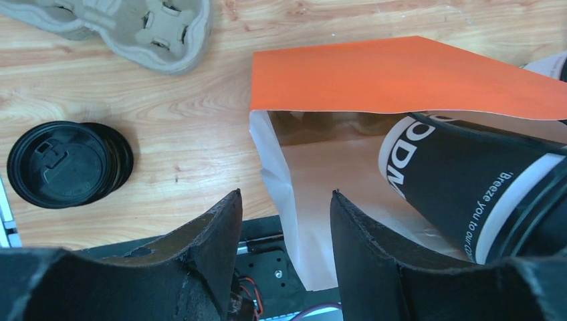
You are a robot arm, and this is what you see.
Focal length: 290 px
how far is the black lid at (57, 158) in front of gripper along the direction its pointing -> 11.5 cm more.
left or right of the gripper, the black lid at (57, 158)? -> left
